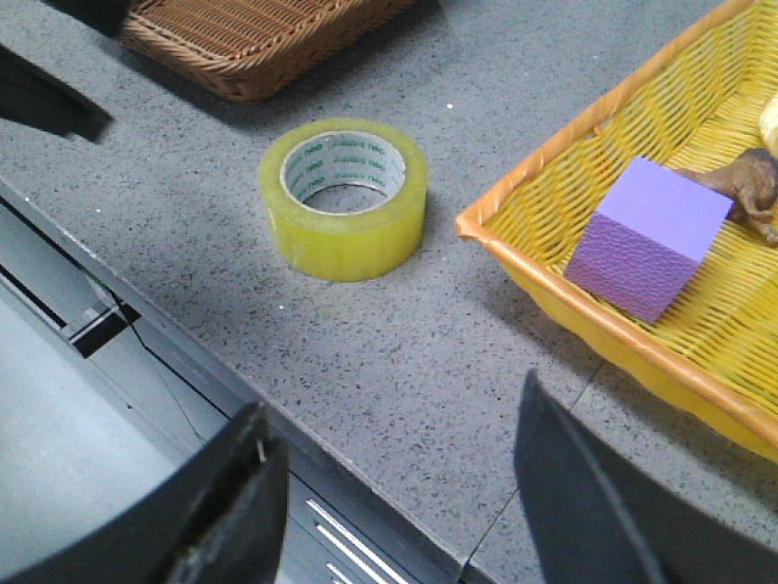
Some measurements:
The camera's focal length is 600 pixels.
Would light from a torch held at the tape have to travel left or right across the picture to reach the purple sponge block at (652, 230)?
right
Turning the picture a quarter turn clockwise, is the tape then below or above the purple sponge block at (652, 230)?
above
